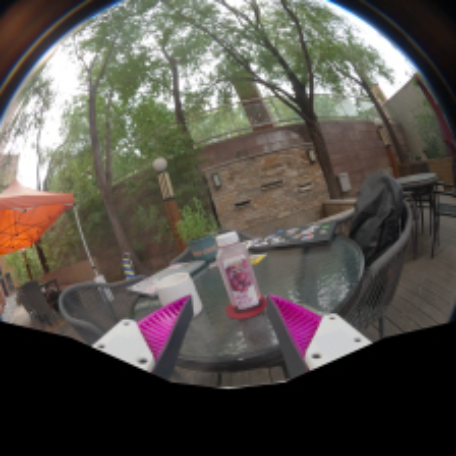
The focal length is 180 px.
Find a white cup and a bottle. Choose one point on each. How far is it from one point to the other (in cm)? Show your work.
White cup: at (174, 288), depth: about 34.6 cm
Bottle: at (233, 261), depth: about 32.6 cm
Difference in the image plane: about 13.9 cm
Depth difference = 34.6 - 32.6 = 2.0 cm
Distance = sqrt(difference in the image plane^2 + depth difference^2) = sqrt(13.9^2 + 2.0^2) = 14.0 cm
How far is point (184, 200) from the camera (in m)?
3.144
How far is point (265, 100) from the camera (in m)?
3.271
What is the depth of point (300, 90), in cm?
284.9
